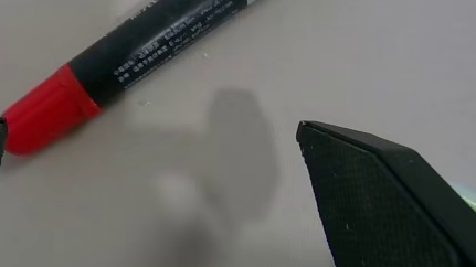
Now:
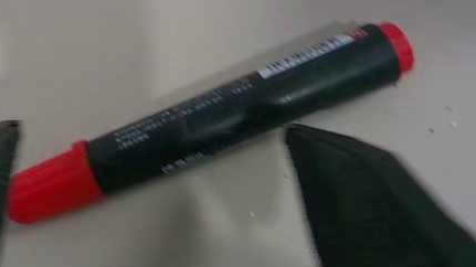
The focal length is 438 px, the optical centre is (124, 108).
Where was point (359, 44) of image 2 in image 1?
out of view
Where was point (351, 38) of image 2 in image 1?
out of view
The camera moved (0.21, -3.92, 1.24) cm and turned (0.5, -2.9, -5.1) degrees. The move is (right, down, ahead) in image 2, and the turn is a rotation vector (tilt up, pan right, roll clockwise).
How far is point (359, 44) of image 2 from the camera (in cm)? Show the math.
In image 1: out of view, so can't triangulate
Depth ≈ 11.4 cm
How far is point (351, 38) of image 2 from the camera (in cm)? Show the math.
In image 1: out of view, so can't triangulate
Depth ≈ 11.6 cm
